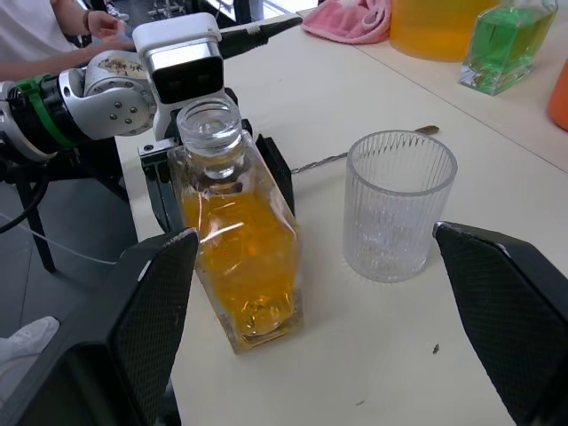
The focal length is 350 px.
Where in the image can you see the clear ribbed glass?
[398, 202]

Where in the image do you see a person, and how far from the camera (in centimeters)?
[53, 27], 92.8 centimeters

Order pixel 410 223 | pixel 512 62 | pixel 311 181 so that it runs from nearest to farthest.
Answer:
pixel 410 223, pixel 311 181, pixel 512 62

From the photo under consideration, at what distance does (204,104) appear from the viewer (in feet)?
0.572

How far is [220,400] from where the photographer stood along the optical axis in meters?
0.209

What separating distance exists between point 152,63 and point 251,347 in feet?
0.591

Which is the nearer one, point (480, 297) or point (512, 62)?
point (480, 297)

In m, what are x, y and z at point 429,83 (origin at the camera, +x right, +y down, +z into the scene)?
(0.198, -0.173, 0.472)

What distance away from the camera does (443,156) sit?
0.228 meters

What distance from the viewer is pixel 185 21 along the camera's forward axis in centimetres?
19.0

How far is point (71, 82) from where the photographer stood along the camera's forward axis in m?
0.265

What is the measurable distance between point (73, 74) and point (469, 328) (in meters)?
0.315

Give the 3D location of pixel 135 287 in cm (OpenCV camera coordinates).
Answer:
(-2.8, 1.5, 6.5)

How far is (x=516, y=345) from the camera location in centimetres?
6.9

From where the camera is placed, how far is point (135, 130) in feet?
0.961

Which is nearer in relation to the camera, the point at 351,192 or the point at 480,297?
the point at 480,297

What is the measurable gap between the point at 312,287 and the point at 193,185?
0.426 feet

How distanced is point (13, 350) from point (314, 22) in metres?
1.145

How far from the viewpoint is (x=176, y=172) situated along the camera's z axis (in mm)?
188
